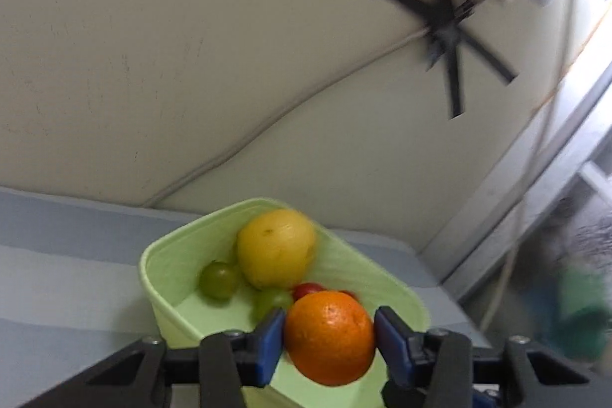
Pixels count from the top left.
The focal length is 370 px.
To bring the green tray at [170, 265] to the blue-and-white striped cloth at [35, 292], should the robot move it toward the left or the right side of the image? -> Left.
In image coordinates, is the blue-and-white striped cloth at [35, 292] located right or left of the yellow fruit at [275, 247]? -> Left.
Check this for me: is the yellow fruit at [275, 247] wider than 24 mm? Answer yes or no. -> Yes.
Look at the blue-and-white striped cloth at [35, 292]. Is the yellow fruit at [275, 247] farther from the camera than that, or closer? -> Farther.
